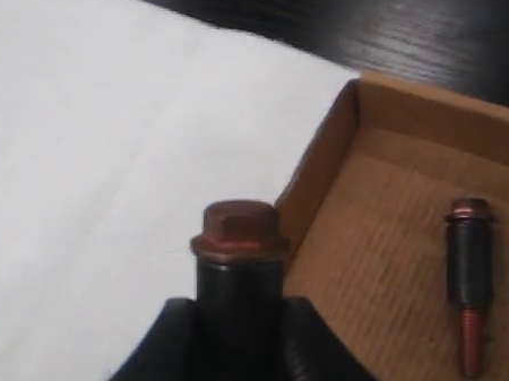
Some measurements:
### Edge to edge, how wide is the rusty bolt at (241,228), in m?
0.015 m

### From the rusty bolt at (241,228), how far is the cardboard box at (399,147), in m?
0.189 m

### depth check: the cardboard box at (399,147) vs the rusty bolt at (241,228), which is farther
The cardboard box

